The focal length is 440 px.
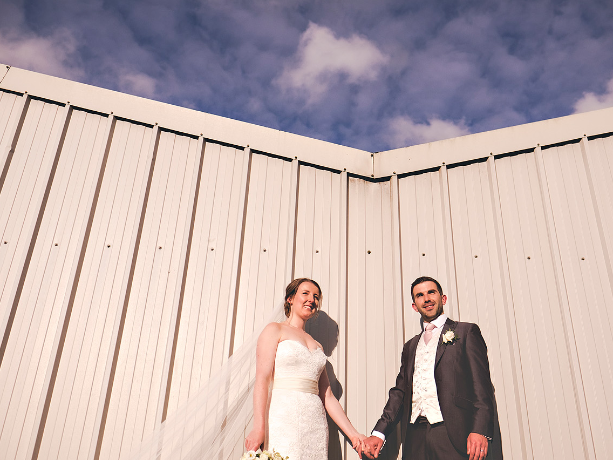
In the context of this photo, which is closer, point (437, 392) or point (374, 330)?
point (437, 392)

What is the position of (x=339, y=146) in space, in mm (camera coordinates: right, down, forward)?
(385, -951, 5118)

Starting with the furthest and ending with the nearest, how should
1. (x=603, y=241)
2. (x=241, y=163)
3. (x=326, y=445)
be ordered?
(x=241, y=163), (x=603, y=241), (x=326, y=445)

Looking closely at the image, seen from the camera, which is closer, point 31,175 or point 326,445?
point 326,445

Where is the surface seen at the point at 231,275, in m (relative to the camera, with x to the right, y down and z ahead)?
(-0.71, 0.43, 4.19)

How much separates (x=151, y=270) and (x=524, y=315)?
11.2 ft

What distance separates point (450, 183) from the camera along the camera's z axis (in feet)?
15.5

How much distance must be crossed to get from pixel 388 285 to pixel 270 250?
1.27m

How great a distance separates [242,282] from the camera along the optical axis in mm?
4211

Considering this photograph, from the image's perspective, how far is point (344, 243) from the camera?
4.66 meters

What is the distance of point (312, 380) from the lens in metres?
3.36

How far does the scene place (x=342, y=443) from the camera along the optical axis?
3877mm

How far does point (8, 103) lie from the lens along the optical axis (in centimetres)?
446

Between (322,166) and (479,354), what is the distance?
2.60m

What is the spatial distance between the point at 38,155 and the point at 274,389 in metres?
3.16

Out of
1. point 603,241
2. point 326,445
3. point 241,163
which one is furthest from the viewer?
point 241,163

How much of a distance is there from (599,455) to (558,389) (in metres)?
0.54

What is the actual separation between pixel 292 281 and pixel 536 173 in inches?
105

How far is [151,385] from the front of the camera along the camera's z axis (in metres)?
3.71

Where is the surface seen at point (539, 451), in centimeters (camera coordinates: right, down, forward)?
(189, 180, 348)

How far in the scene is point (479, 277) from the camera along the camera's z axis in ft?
13.8

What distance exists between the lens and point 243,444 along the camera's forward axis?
3523 millimetres

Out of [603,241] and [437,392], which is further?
[603,241]
